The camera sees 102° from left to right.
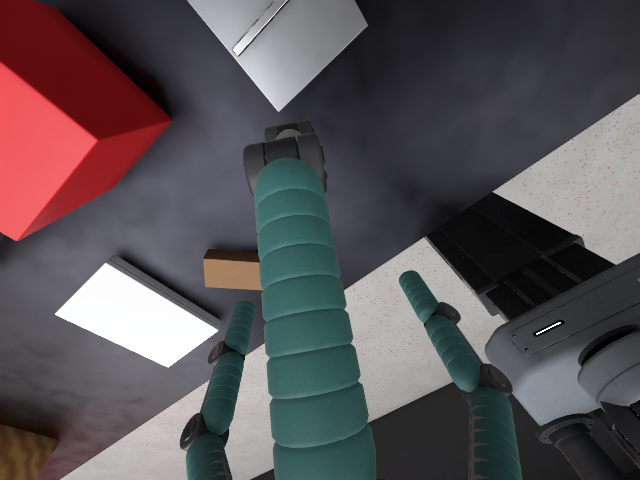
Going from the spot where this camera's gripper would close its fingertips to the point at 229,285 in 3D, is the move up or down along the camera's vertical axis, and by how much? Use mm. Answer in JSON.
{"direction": "down", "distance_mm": 69}

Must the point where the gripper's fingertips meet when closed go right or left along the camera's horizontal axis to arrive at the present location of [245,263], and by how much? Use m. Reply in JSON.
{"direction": "left", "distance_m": 0.120}

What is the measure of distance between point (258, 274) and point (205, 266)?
3.32 inches

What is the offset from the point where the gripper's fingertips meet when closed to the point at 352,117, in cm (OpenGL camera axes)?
(4.5, 17.5, -17.5)

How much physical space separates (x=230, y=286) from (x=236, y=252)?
6.0 centimetres

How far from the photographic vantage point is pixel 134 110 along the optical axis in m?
0.272

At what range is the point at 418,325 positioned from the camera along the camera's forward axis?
2033 mm

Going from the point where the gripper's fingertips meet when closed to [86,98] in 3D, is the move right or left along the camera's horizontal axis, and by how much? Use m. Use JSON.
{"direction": "left", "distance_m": 0.200}

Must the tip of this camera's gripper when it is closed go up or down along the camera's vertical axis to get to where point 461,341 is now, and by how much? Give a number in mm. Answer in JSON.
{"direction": "down", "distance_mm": 45}

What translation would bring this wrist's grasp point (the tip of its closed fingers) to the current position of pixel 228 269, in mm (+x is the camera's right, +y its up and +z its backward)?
(-149, -39, -246)

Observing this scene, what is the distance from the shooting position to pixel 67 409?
621 millimetres

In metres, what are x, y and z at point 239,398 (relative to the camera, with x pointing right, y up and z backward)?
(-0.724, -1.426, -2.318)

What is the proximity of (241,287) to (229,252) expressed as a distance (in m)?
0.064

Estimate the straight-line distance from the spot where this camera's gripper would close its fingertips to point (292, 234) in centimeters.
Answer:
12.9

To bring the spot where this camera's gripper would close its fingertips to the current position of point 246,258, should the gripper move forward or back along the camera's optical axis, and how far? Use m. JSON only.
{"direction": "forward", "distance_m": 0.249}

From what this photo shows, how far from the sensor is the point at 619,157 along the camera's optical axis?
145.6 cm

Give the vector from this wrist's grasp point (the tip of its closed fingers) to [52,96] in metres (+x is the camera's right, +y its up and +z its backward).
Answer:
(-0.199, 0.116, -0.017)

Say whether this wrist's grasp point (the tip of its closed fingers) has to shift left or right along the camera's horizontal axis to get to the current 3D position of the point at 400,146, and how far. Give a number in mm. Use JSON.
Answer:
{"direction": "right", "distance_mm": 119}

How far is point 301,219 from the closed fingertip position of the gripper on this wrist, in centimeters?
12.8

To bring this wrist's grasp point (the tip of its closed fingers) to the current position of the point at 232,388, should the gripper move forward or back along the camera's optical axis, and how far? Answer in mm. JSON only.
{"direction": "back", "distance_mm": 37}
